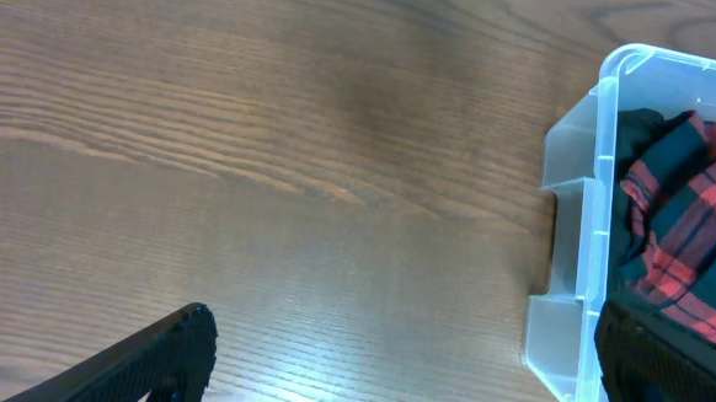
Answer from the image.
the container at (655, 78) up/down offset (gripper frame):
up 11 millimeters
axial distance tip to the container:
234 millimeters
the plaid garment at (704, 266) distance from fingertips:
300 millimeters
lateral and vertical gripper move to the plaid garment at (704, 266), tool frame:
right 226 millimeters, down 111 millimeters
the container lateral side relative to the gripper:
right
